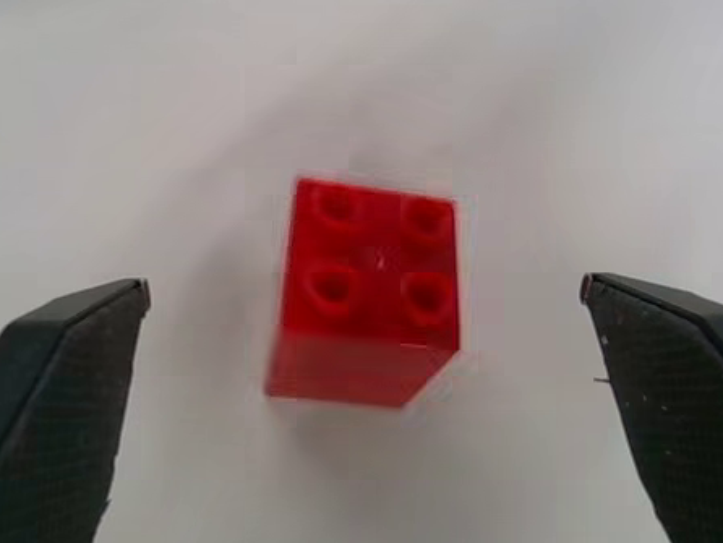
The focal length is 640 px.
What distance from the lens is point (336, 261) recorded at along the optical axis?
116 mm

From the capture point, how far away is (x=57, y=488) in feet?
0.223

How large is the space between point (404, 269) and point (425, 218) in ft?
0.042

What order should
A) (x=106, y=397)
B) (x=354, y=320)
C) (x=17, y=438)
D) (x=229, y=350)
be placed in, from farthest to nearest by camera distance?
(x=229, y=350) > (x=354, y=320) > (x=106, y=397) > (x=17, y=438)

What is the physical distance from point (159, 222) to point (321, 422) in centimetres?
6.0

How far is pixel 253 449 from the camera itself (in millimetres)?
131

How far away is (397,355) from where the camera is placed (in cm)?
11.6

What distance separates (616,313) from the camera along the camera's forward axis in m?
0.098

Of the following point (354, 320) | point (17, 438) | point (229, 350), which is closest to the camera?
point (17, 438)

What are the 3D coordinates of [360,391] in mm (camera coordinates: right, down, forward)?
(0, 25, 133)

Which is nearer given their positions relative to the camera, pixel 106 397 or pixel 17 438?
pixel 17 438

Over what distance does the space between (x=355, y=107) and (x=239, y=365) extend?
8.1cm

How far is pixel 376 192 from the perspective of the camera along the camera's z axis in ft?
0.405

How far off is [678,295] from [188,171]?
11.5 cm

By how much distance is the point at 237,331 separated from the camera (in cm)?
14.1

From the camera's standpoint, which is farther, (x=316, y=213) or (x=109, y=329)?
(x=316, y=213)

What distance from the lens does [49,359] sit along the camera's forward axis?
68 millimetres

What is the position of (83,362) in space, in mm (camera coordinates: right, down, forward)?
(-33, 11, 75)

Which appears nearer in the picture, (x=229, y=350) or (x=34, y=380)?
(x=34, y=380)

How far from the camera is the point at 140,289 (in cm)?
10.0

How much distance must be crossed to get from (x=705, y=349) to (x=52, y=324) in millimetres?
75

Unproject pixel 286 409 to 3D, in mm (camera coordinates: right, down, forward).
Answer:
(-16, 29, 137)
